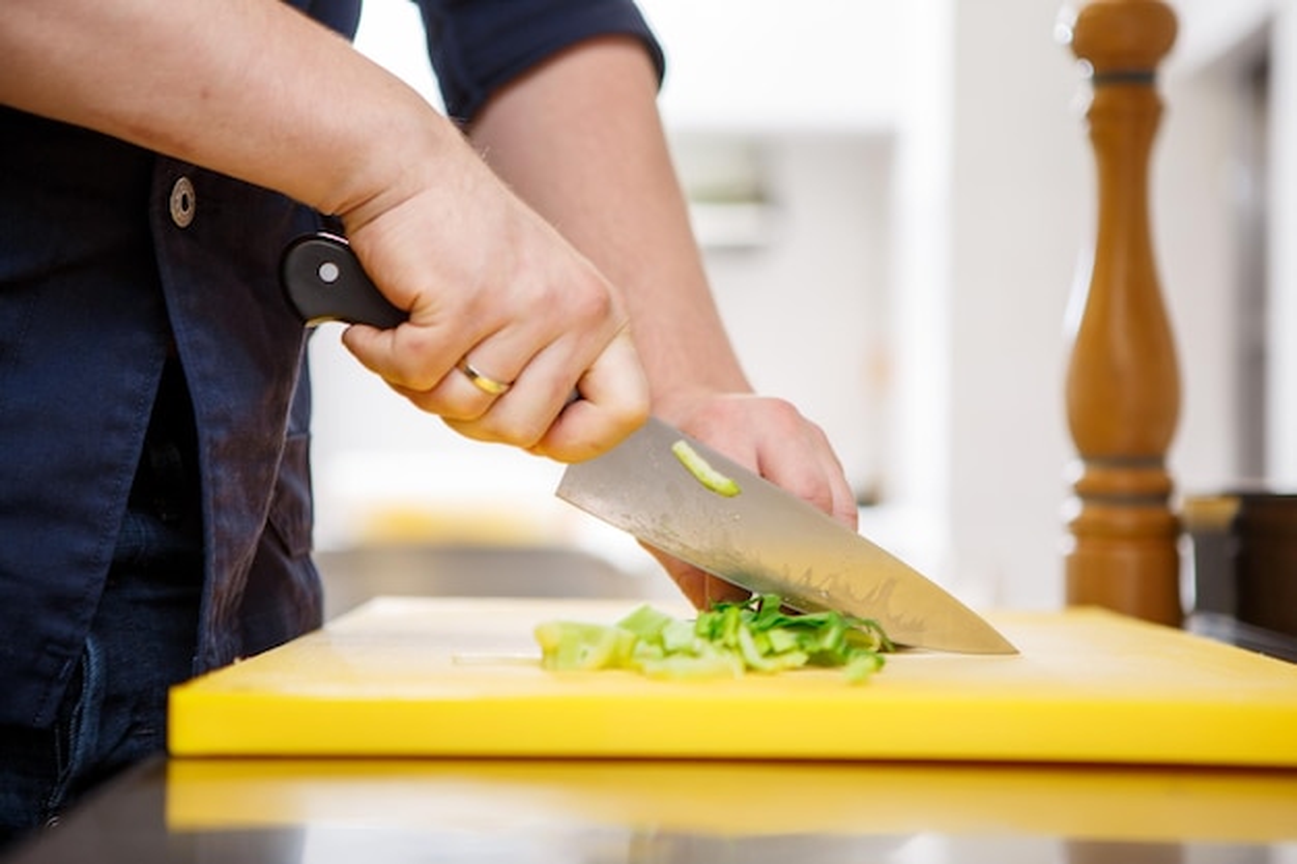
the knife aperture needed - 4.3 centimeters
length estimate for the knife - 32.8 centimeters
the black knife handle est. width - 3.0 centimeters
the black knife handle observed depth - 85.0 centimeters
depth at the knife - 95.8 centimeters
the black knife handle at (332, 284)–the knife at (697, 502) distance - 18.8 centimeters
